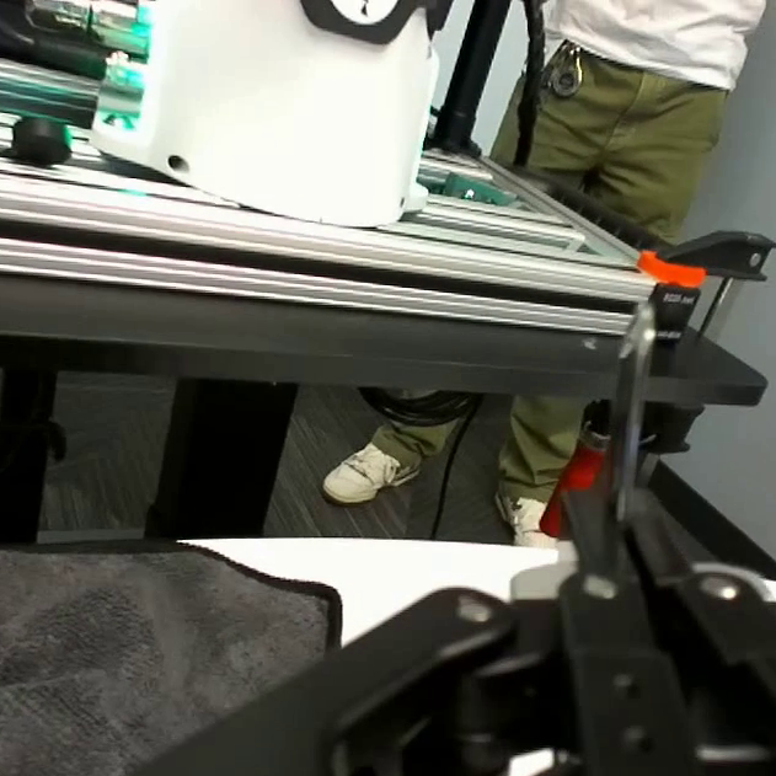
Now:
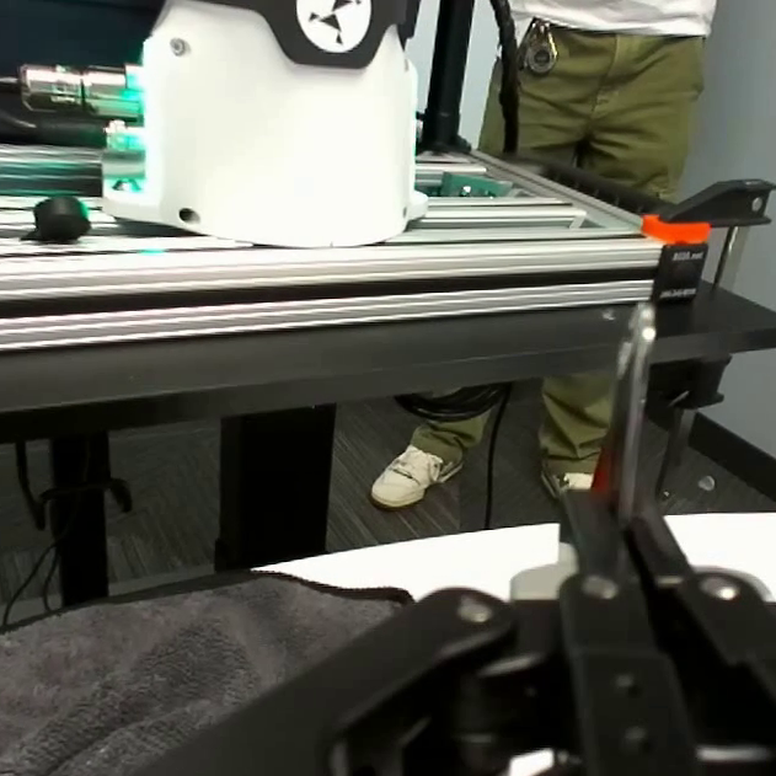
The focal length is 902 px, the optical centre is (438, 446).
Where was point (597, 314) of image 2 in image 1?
[579, 340]
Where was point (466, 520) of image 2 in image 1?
[413, 528]
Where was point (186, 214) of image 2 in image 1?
[175, 161]
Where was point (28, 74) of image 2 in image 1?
out of view
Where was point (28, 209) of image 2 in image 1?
[8, 125]
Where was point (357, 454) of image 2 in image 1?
[315, 442]
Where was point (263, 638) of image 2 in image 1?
[176, 615]
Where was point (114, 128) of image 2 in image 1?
[116, 60]
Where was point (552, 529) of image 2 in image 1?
[501, 548]
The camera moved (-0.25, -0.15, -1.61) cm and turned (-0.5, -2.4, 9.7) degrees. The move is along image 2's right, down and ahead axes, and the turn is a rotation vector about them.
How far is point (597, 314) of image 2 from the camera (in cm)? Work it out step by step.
Match in image 1: (579, 340)
Lens distortion: small
Without the rotation = (579, 340) rotated by (0.5, 2.4, -9.7) degrees = (597, 306)
Parallax in y = 306 − 314 = -8 px, too small to triangulate
Estimated depth ≈ 53.6 cm
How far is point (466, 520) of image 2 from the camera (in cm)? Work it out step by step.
Match in image 1: (413, 528)
Lens distortion: small
Without the rotation = (413, 528) rotated by (0.5, 2.4, -9.7) degrees = (464, 520)
Parallax in x = 464 − 466 = -2 px, too small to triangulate
Estimated depth ≈ 189.4 cm
